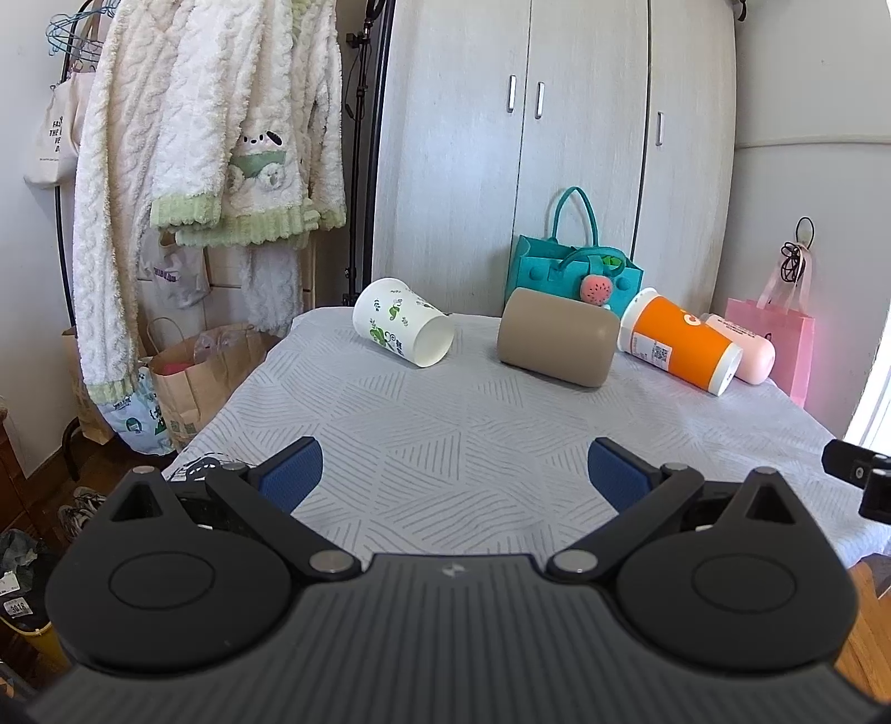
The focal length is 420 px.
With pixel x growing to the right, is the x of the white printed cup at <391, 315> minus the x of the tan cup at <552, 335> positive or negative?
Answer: Negative.
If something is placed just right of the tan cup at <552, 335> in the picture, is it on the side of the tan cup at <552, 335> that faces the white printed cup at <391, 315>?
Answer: No.
